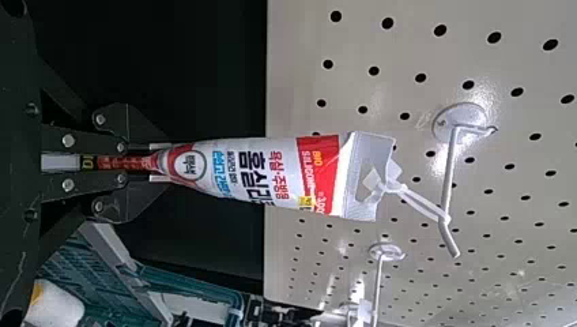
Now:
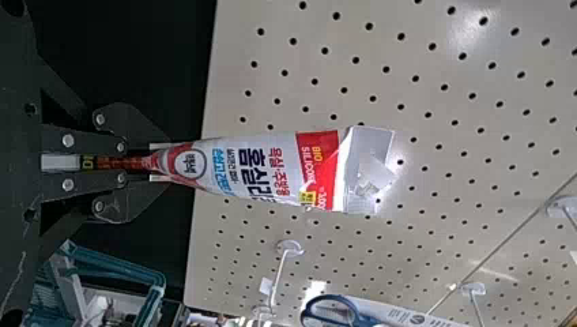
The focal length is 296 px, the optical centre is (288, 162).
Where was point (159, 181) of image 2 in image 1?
on the gripper
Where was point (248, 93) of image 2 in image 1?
[327, 64]
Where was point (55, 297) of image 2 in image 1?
[137, 305]
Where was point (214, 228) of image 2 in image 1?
[291, 232]
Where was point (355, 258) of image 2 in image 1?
[477, 263]
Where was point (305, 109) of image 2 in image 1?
[419, 78]
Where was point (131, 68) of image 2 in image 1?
[165, 50]
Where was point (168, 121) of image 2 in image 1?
[221, 113]
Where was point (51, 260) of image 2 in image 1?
[122, 280]
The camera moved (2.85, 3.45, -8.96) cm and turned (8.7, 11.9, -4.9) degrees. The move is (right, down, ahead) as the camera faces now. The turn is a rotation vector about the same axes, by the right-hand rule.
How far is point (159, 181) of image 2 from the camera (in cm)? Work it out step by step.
Same point in image 1: it moves with the camera, so can't triangulate
Depth ≈ 13.9 cm
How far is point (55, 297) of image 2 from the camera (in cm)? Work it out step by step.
Same point in image 1: (137, 305)
Lens distortion: small
With the camera's turn undone = (137, 305) rotated by (-8.7, -11.9, 4.9) degrees = (10, 374)
Disparity in y = 374 - 297 = 77 px
Pixels from centre = 374 - 162 = 212 px
Depth = (focal length · move down - pixels from centre · move ahead) / disparity = (296 · 3.45 - 212 · (-8.96)) / 77 = (1021.2 - (-1899.52)) / 77 = 2920.72 / 77 = 37.9 cm
